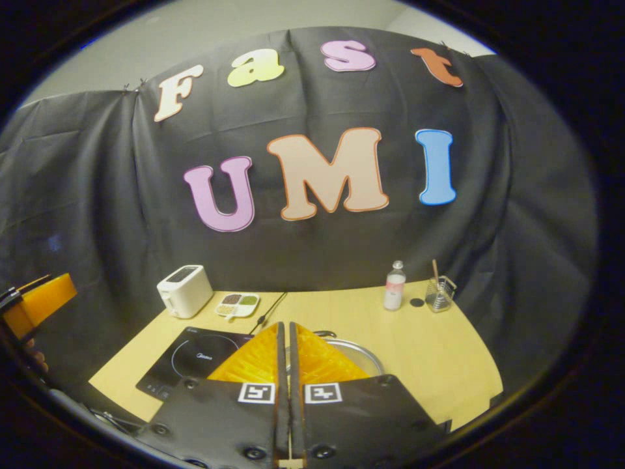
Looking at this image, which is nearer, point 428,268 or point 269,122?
point 269,122

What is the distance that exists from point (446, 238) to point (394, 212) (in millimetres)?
265

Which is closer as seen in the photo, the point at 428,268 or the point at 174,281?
the point at 174,281

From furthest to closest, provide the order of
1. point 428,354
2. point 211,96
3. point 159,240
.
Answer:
1. point 159,240
2. point 211,96
3. point 428,354

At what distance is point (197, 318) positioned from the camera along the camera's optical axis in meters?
0.61

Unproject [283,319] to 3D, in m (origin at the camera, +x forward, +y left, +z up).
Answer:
(0.635, 0.090, -0.319)

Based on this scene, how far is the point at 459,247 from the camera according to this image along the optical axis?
2.338ft

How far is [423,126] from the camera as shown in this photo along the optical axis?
23.18 inches

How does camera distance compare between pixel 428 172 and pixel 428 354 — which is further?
pixel 428 172

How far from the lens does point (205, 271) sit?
0.80 meters

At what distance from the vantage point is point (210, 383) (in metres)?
0.06

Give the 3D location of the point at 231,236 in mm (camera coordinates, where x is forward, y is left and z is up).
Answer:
(747, 305, -6)

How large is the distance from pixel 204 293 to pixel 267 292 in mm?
261

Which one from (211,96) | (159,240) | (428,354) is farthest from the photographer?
(159,240)

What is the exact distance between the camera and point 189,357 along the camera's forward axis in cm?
36.8

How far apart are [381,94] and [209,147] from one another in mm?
675

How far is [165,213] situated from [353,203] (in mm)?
771

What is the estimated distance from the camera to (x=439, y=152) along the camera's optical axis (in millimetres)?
609

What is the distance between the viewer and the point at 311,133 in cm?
62.7

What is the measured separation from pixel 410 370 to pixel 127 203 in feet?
4.20

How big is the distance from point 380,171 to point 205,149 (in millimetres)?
640

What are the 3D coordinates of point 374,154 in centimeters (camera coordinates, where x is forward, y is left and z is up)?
(63.5, -21.2, 30.3)

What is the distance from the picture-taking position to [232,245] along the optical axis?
0.76 meters
